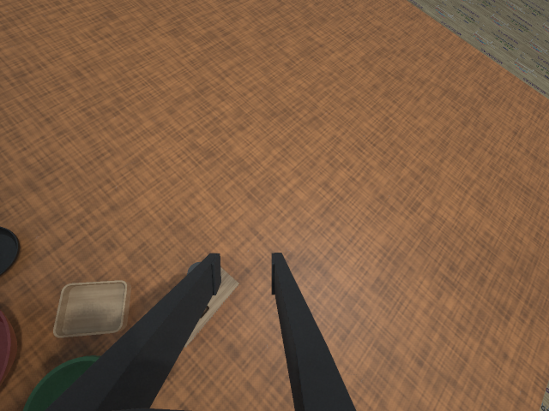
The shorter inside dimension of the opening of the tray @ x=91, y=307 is 0.05m.
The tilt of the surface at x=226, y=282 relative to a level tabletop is 0 degrees.
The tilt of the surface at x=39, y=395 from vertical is 7 degrees.
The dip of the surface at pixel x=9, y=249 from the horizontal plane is 0 degrees.
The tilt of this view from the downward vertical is 23 degrees.
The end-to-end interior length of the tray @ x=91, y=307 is 0.06m.
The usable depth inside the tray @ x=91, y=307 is 0.01m.
